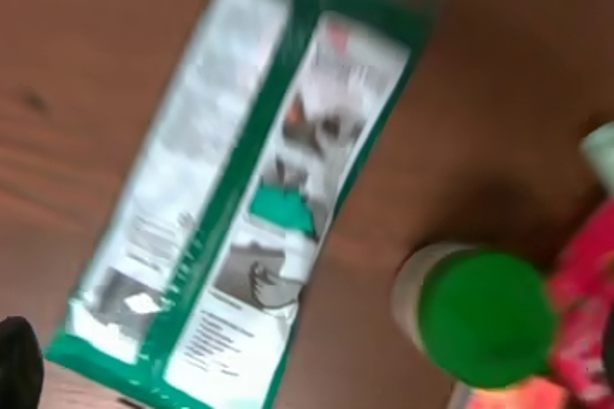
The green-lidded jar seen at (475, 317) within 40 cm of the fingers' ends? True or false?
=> True
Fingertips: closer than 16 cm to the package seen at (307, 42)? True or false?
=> False
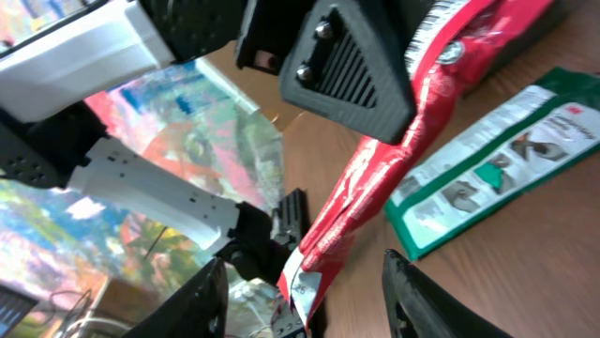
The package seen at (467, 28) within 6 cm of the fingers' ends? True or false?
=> False
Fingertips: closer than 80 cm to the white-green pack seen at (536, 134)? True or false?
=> True
